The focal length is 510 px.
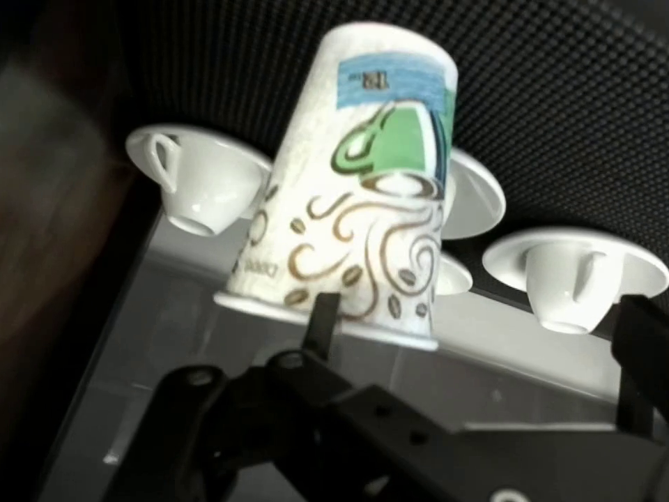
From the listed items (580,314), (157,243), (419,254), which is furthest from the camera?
(157,243)

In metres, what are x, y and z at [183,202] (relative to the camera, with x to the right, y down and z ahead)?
(-0.094, -0.030, 0.330)

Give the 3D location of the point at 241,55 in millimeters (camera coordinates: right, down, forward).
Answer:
(-44, -93, 248)

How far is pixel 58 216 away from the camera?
0.297 meters

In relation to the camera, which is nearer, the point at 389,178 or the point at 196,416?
the point at 196,416

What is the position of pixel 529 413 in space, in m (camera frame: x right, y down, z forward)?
(0.199, 0.166, 0.506)

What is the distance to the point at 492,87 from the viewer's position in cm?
22.1

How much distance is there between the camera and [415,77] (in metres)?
0.196

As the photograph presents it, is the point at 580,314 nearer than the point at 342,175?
No

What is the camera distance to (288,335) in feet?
1.534

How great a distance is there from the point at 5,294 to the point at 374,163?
0.662 ft

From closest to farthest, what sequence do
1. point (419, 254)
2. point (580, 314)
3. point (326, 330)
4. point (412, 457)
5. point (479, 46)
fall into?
1. point (412, 457)
2. point (326, 330)
3. point (419, 254)
4. point (479, 46)
5. point (580, 314)

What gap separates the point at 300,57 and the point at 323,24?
25 mm

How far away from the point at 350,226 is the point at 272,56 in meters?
0.112

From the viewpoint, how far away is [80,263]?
372 mm

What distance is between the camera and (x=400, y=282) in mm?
174

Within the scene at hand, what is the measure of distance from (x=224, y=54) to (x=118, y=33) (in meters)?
0.059

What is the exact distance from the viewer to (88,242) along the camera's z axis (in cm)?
37.1

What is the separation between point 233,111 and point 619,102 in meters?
0.198

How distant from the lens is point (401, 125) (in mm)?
188

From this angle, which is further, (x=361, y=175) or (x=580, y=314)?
(x=580, y=314)

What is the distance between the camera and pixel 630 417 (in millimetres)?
509

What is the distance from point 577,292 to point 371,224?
0.652 feet
